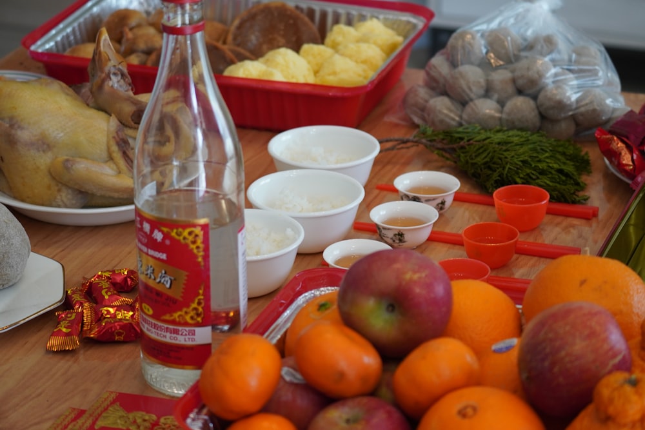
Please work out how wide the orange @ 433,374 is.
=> 0.06 meters.
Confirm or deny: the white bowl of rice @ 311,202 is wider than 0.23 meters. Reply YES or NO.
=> NO.
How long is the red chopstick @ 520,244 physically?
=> 0.23 meters.
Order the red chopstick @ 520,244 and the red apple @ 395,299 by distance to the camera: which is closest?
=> The red apple.
